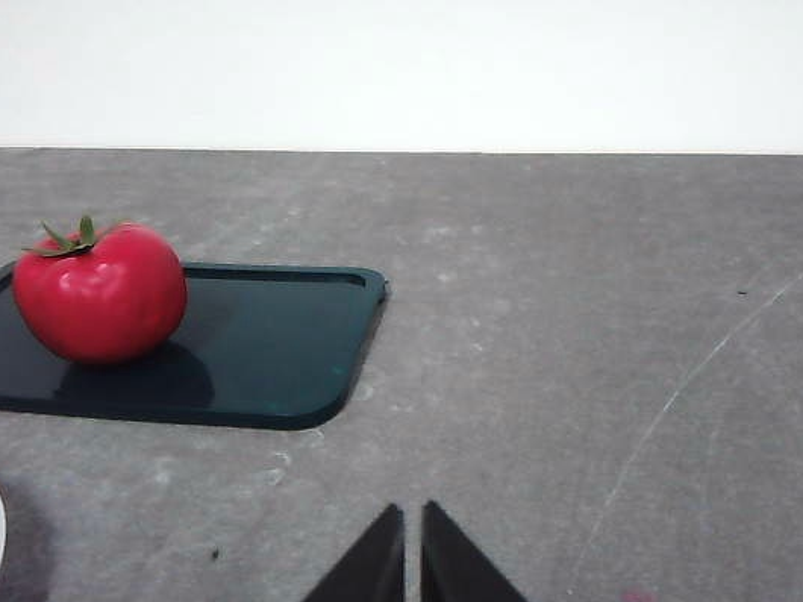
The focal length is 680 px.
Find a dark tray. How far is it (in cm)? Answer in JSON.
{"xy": [264, 352], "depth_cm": 38.6}
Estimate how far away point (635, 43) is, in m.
0.620
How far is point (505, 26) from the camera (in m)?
0.627
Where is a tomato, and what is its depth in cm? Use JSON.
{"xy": [102, 296], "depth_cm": 34.1}
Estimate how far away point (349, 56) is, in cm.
65.9
